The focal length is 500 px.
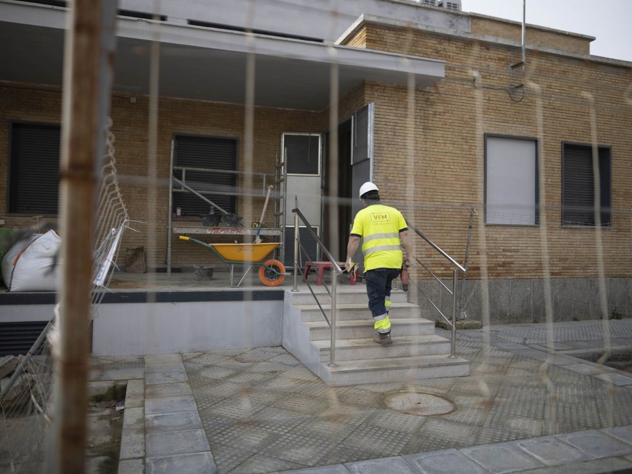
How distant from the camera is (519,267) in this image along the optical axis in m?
10.2

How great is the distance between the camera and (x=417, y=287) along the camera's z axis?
354 inches

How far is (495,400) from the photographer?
5.08 m

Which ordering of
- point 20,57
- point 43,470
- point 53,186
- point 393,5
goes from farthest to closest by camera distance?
point 393,5 > point 53,186 > point 20,57 > point 43,470

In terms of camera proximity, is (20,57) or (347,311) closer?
(347,311)

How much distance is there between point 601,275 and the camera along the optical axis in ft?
35.5

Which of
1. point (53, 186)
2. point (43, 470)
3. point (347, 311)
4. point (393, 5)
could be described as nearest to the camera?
point (43, 470)

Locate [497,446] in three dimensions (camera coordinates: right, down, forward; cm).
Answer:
(141, 163, 393)

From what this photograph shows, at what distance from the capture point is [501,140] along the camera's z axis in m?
10.2

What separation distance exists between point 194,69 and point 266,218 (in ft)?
12.1

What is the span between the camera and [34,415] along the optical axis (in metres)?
4.38

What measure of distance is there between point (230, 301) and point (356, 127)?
14.0 feet

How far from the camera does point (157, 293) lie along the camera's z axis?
6.83m

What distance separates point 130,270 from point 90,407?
5.10 metres

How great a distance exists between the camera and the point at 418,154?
30.8 ft

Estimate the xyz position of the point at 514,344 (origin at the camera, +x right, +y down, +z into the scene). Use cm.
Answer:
(309, 167, 787)

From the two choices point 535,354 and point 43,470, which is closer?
point 43,470

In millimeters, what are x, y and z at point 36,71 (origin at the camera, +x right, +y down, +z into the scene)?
(-5121, -3022, 9131)

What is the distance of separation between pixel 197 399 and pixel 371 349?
2.07m

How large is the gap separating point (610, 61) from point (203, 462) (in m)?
11.6

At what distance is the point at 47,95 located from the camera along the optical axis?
999 cm

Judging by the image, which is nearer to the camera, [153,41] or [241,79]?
[153,41]

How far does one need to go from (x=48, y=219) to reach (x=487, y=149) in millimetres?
8714
